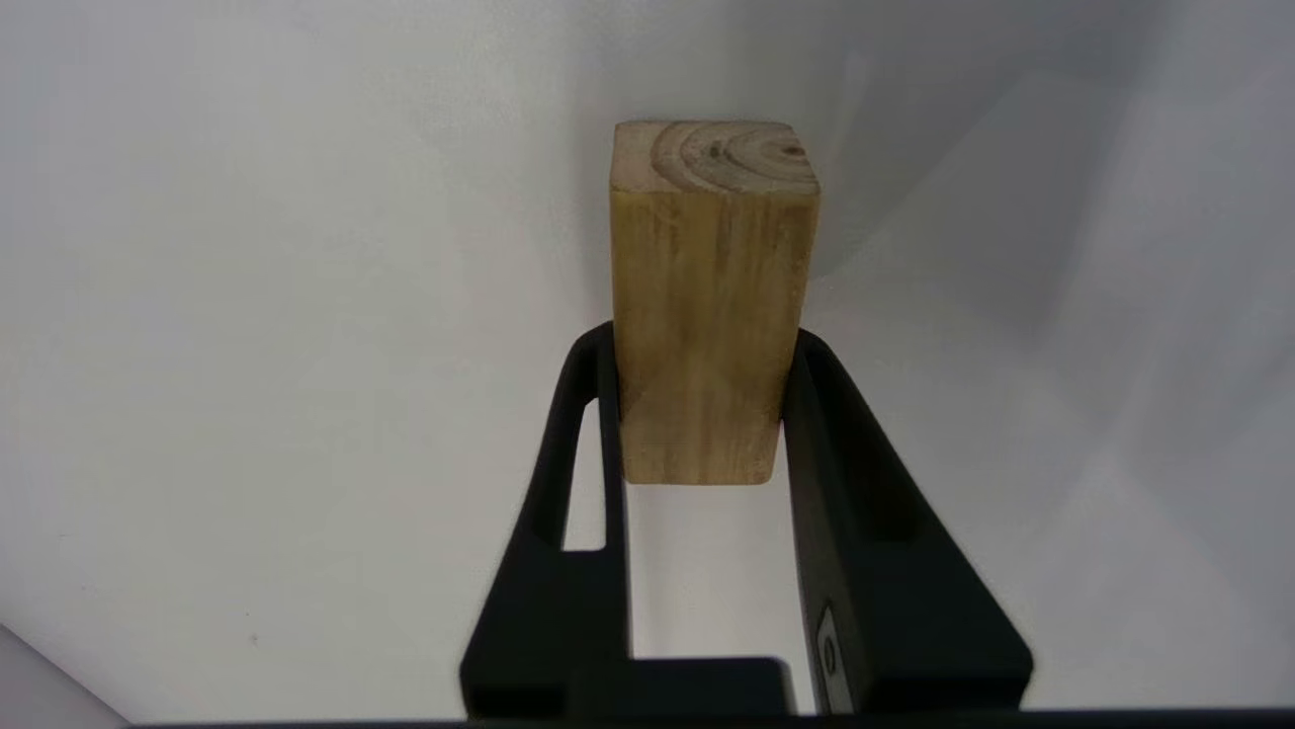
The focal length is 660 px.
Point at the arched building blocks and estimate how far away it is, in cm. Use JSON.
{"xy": [713, 295], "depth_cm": 9.4}
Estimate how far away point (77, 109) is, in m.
0.126
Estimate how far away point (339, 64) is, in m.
0.111
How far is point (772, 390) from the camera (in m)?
0.106
